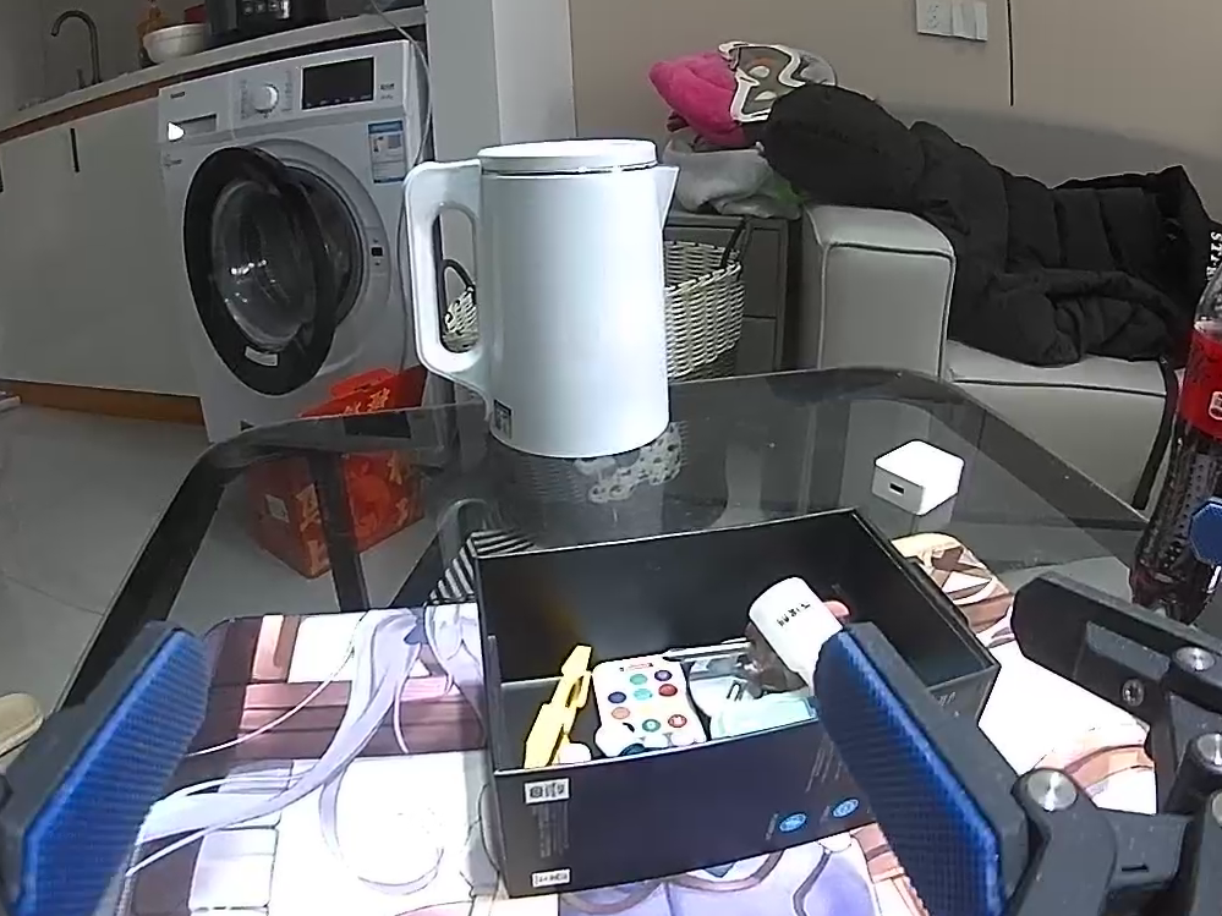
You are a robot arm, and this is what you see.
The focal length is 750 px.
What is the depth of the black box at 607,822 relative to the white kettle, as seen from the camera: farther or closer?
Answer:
closer
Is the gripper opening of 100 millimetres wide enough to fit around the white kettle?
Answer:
nope
